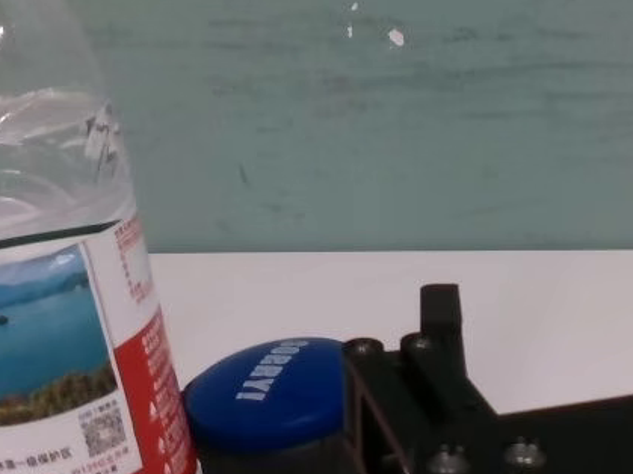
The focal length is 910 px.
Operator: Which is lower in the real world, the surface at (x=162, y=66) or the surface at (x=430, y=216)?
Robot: the surface at (x=430, y=216)
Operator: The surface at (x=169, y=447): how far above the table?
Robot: ~6.2 centimetres
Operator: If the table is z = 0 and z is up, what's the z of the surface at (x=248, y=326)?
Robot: ~0.0 centimetres
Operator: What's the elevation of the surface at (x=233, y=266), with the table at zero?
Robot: ~0.0 centimetres
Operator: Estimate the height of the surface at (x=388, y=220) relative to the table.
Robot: ~1.6 centimetres
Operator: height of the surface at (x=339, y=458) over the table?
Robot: ~2.9 centimetres
